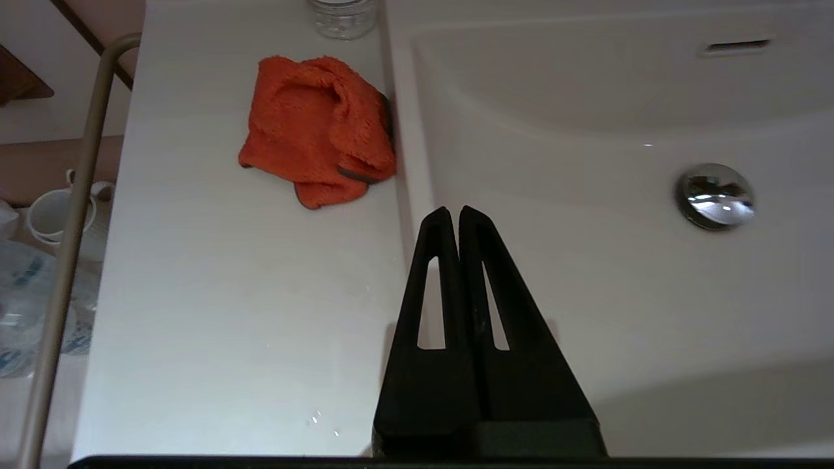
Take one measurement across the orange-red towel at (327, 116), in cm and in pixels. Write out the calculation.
Actual size ≈ 11.2 cm
Edge pixels: (307, 208), (340, 60)
Size in the image = √((340 − 307)² + (208 − 60)²) = 152 px
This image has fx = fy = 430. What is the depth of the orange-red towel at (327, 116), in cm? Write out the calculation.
Distance = focal length × actual size ÷ size in the image = 430 × 11.2 ÷ 152 = 31.7 cm
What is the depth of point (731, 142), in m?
0.43
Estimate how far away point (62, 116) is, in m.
0.56
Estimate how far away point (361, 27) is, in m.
0.39
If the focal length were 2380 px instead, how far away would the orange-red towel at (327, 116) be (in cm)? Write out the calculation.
Distance = focal length × actual size ÷ size in the image = 2380 × 11.2 ÷ 152 = 175.4 cm
